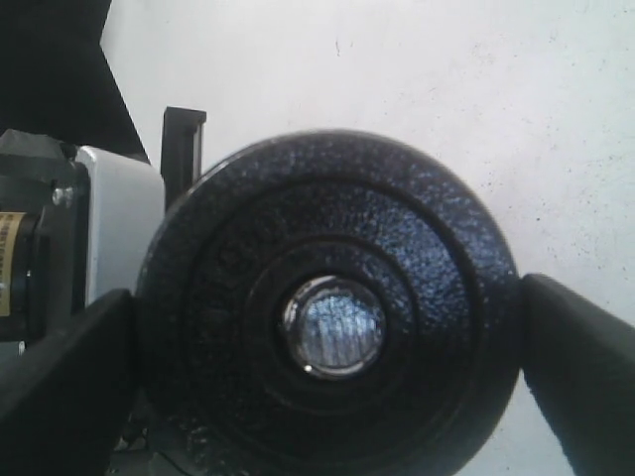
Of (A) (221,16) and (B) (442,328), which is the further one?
(A) (221,16)

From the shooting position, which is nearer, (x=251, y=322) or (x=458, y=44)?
(x=251, y=322)

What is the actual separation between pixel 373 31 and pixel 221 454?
33.7cm

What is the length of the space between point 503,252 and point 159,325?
0.230 feet

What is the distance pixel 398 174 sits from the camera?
0.097 m

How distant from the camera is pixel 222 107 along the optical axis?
0.528 m

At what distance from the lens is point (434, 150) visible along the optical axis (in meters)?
0.317

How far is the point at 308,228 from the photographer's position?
98 millimetres

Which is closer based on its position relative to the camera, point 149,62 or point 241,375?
point 241,375

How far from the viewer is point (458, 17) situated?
31.3cm

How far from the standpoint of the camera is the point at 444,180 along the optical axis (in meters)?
0.097

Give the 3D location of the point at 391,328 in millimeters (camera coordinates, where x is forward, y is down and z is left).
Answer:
(99, 22, -15)

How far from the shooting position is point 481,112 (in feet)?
0.964

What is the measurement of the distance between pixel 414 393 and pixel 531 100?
0.731 feet

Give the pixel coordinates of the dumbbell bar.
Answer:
(333, 327)

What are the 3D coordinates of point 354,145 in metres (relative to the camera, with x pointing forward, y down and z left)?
(0.096, -0.014, -0.008)

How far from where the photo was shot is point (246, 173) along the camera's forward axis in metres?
0.096

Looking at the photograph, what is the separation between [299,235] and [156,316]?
0.106 ft

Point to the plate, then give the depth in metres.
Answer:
(418,239), 0.098 metres
